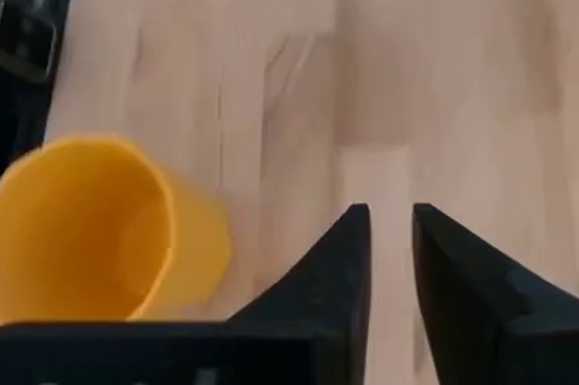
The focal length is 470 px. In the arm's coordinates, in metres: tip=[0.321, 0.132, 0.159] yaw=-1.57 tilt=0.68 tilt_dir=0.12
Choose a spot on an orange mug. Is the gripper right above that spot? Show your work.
Orange mug: pixel (92, 232)
Going straight down, the gripper lands at: (401, 263)
Error right in the image ≈ -0.165 m
Error up in the image ≈ 0.014 m
Image right, in the arm's axes = (cos(yaw), sin(yaw)) = (cos(-1.57), sin(-1.57)) = (0.001, -1.000)
Image up, in the arm's axes = (-sin(yaw), cos(yaw)) = (1.000, 0.001)
Move = error right × image right + error up × image up = -0.165 × (0.001, -1.000) + 0.014 × (1.000, 0.001) = (0.014, 0.165) m
Goal = tip + move = (0.321, 0.132) + (0.014, 0.165) = (0.335, 0.297) m
Distance to move = √(0.014² + 0.165²) = 0.166 m
Lined up (within 0.02 m)? 0.166 ≥ 0.02, so no
